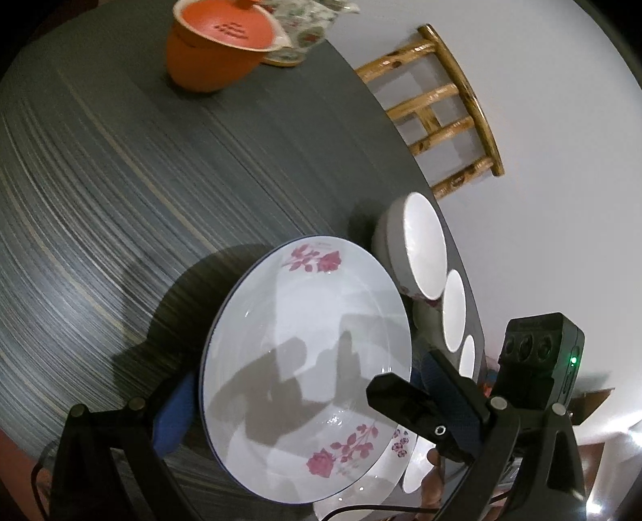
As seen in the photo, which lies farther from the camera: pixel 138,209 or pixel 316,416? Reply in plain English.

Looks like pixel 316,416.

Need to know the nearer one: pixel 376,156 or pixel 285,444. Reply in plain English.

Pixel 285,444 is closest.

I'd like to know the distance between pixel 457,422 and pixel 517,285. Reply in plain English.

Somewhere around 38in.

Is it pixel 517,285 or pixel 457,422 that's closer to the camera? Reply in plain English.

Closer: pixel 457,422

